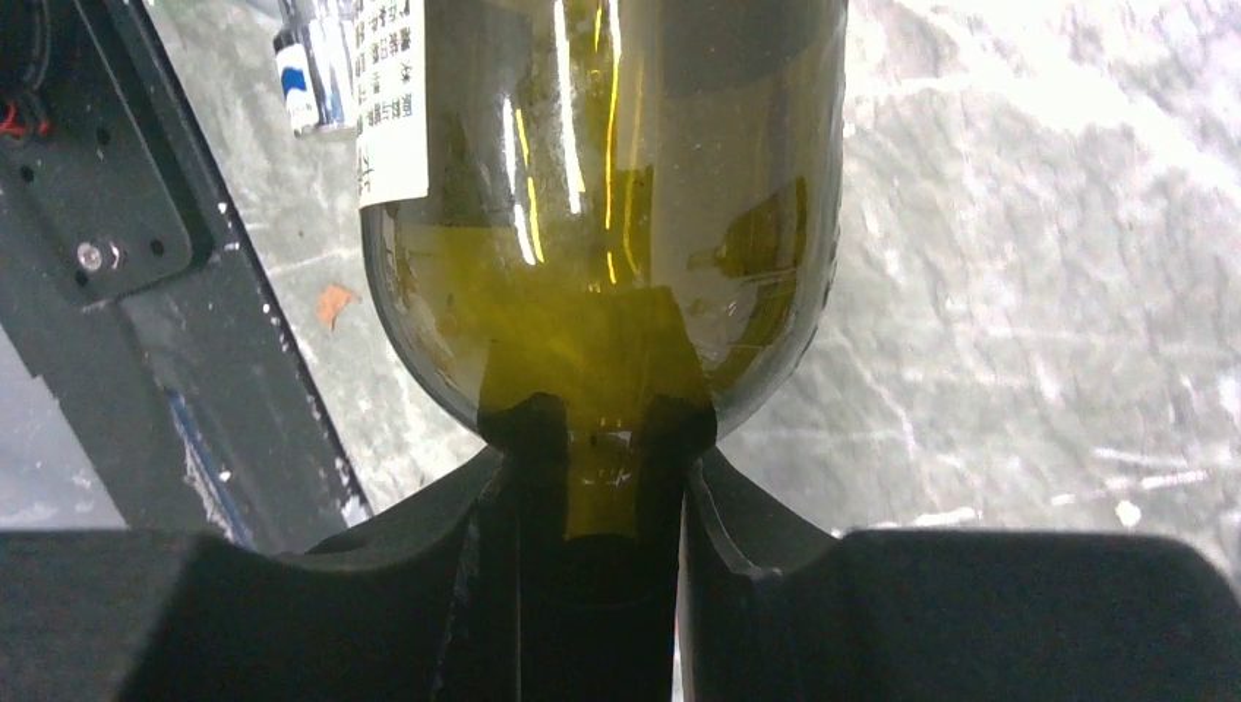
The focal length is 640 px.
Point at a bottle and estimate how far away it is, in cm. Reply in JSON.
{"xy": [600, 135], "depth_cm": 8.4}
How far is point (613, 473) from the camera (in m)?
0.102
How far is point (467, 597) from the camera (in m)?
0.082
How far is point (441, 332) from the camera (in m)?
0.097
